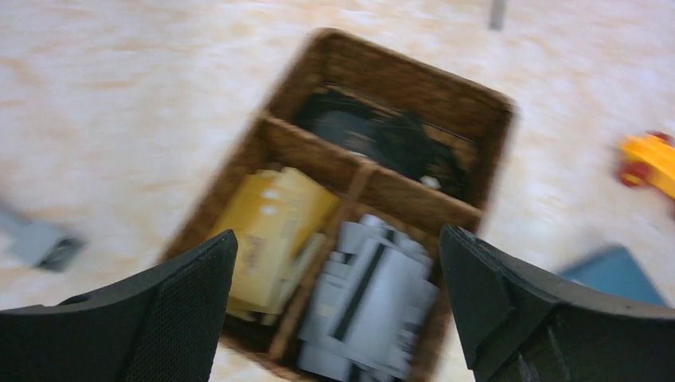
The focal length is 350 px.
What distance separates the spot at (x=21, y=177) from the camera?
31.9 cm from the camera.
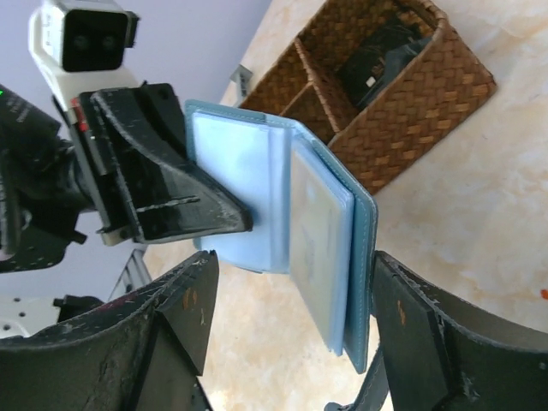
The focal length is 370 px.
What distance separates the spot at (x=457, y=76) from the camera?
26.3 cm from the camera.
